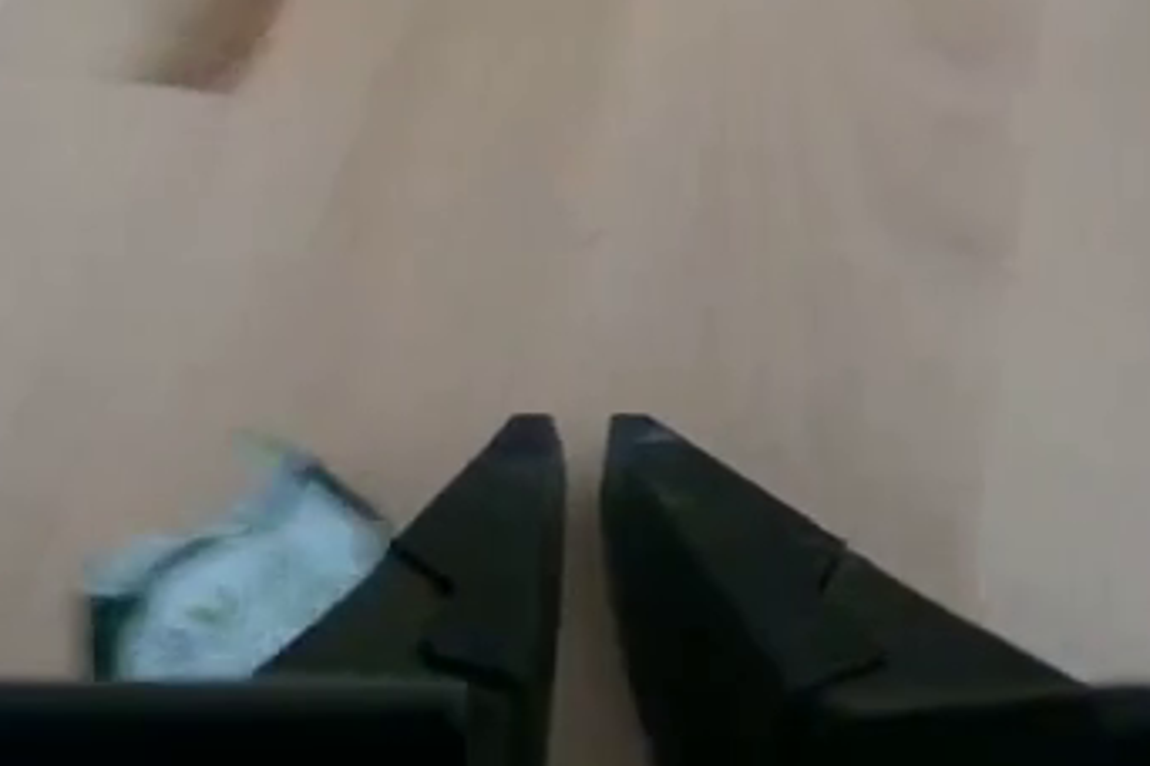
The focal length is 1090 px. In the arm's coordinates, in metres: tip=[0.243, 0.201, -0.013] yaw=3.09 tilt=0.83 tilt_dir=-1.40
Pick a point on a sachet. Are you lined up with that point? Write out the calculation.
Sachet: at (226, 576)
Where the gripper would land, going straight down: (578, 457)
Gap right in the picture ≈ -0.035 m
Gap up in the picture ≈ -0.011 m
Picture right, in the arm's axes = (cos(yaw), sin(yaw)) = (cos(3.09), sin(3.09)) = (-0.999, 0.052)
Picture up, in the arm's axes = (-sin(yaw), cos(yaw)) = (-0.052, -0.999)
Move = gap right × picture right + gap up × picture up = -0.035 × (-0.999, 0.052) + (-0.011) × (-0.052, -0.999) = (0.036, 0.009) m
Target = tip + move = (0.243, 0.201) + (0.036, 0.009) = (0.279, 0.210) m
Distance to move = √(0.036² + 0.009²) = 0.037 m
Lined up (within 0.02 m)? 0.037 ≥ 0.02, so no
